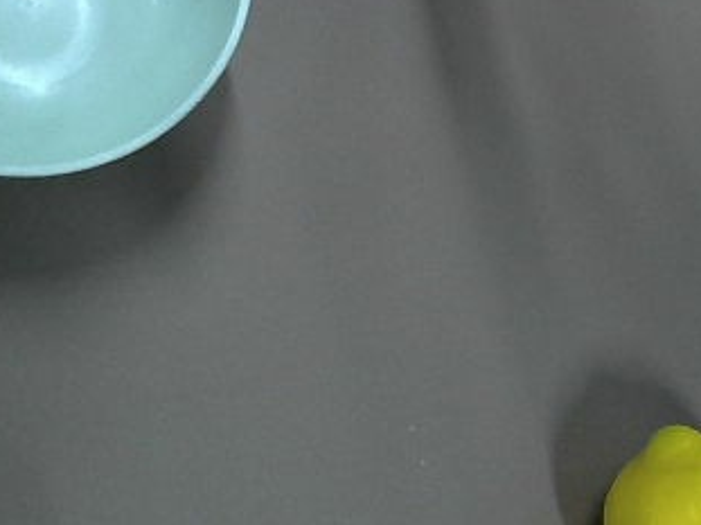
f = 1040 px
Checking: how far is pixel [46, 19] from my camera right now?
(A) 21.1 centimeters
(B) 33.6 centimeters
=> B
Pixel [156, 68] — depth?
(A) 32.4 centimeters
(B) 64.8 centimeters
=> A
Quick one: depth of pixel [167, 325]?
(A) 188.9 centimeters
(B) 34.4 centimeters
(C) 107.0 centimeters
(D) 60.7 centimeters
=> B
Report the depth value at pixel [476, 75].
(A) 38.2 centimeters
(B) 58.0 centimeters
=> A
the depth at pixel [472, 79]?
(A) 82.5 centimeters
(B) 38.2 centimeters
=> B
